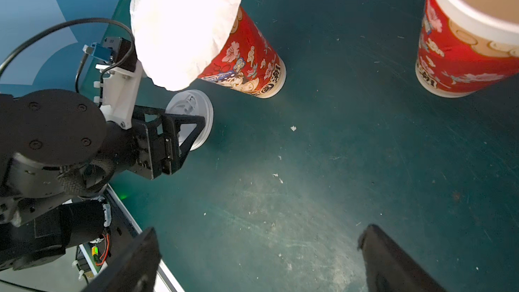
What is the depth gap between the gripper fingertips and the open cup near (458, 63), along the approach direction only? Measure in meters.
About 0.09m.

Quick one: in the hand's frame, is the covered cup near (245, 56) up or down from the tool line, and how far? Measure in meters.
0.04m up.

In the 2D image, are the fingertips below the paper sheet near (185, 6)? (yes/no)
Yes.

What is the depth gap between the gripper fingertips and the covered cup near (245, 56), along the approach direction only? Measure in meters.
About 0.15m.

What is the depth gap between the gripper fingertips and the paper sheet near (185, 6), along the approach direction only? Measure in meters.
About 0.12m.

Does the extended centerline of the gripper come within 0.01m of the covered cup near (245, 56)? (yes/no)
No.

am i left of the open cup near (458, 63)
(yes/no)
Yes.

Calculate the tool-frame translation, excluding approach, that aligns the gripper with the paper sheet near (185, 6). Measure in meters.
0.05m left; 0.08m up.

